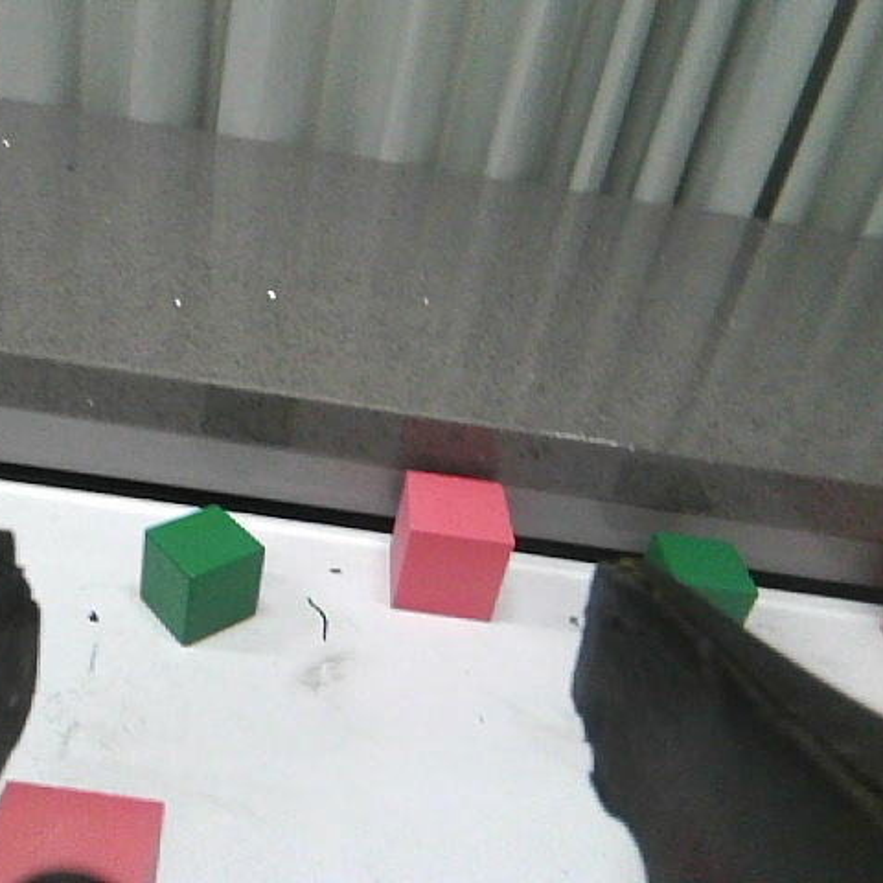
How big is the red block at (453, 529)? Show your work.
True span ≈ 8.1 cm
Opposite edges: (442, 614), (461, 479)
Span in pixels = √((461 − 442)² + (614 − 479)²) = 136 px
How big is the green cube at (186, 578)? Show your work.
True span ≈ 7.6 cm
Opposite edges: (142, 598), (261, 545)
Span in pixels = √((261 − 142)² + (598 − 545)²) = 130 px
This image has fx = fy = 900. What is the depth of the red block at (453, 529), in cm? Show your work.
Depth = focal length × true span ÷ span in pixels = 900 × 8.1 ÷ 136 = 53.6 cm
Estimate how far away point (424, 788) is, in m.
0.429
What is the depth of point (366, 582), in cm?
55.0
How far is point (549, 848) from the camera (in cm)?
41.0
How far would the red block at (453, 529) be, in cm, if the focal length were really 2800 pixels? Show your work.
Depth = focal length × true span ÷ span in pixels = 2800 × 8.1 ÷ 136 = 166.8 cm
